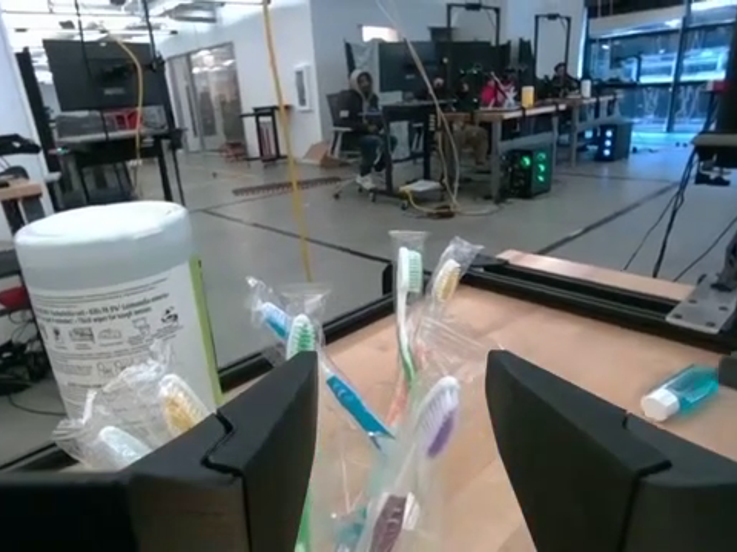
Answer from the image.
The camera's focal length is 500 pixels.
What is the depth gap between the gripper fingertips and the white cap, along the approach direction only in centimeters? Reply in plain English. Answer: For the fingertips to be even with the white cap, the arm must advance 26.5cm.
How much further along its pointing direction must the tool tip go to reach the level of the teal white-capped tube near column 690, row 388 in centimeters? Reply in plain English. Answer: Moving straight along its axis, the tool tip reaches the level of the teal white-capped tube near column 690, row 388 after 28.4cm.
lateral/vertical alignment correction for the teal white-capped tube near column 690, row 388
Use centimeters. Reply in plain English. Answer: To center the teal white-capped tube near column 690, row 388 on the tool axis, the gripper moves 28.8cm right and 18.4cm down.
Tell me whether the white cap sits left of the fingers. Reply YES or NO. Answer: NO
